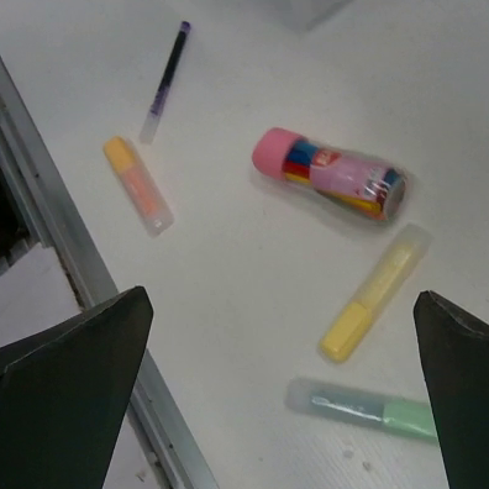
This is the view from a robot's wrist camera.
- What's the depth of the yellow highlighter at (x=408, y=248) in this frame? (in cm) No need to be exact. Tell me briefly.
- Somewhere near 37 cm.
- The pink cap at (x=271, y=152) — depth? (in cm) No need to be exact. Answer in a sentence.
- The depth is 39 cm.
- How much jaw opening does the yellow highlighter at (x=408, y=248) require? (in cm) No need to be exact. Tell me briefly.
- Around 2 cm across.
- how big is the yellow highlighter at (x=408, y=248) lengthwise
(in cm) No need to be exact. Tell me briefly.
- 12 cm end to end.
